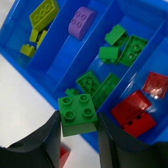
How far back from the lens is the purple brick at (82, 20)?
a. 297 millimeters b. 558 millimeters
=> a
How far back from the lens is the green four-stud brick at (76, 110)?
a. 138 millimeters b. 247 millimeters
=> a
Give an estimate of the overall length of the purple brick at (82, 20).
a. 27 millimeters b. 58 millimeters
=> b
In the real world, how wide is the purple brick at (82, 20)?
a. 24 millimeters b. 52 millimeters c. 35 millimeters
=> c
